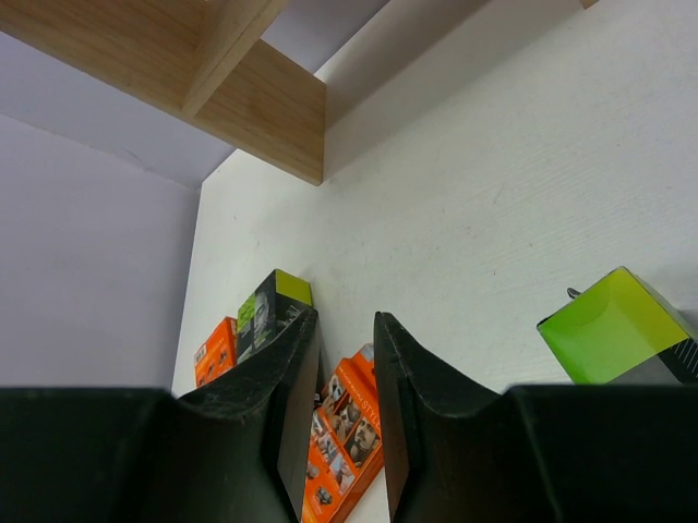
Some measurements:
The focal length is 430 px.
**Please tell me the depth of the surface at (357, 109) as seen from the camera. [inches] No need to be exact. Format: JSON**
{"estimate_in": 24}

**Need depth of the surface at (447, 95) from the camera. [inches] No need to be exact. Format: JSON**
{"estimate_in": 19}

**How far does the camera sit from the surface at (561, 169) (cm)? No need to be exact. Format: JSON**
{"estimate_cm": 35}

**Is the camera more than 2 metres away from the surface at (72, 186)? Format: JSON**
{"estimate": false}

